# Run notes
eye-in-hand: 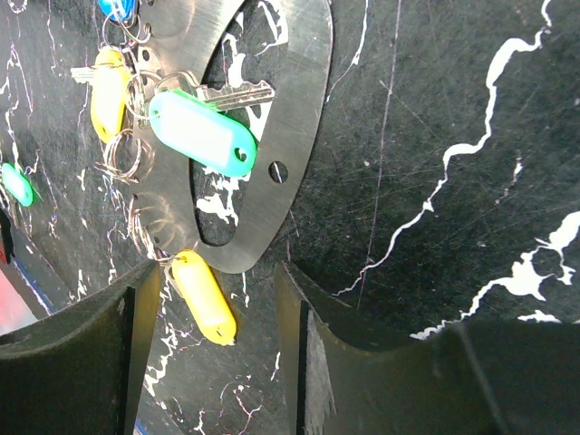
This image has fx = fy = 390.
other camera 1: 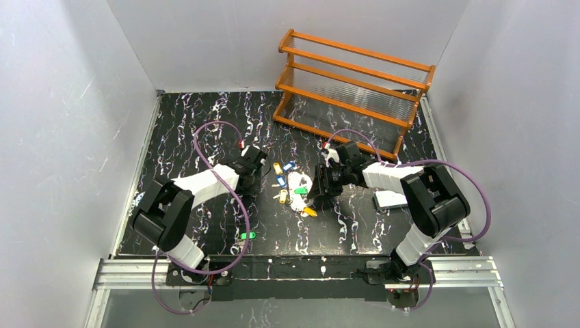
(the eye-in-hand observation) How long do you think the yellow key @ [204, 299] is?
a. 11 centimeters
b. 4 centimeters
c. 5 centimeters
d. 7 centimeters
c

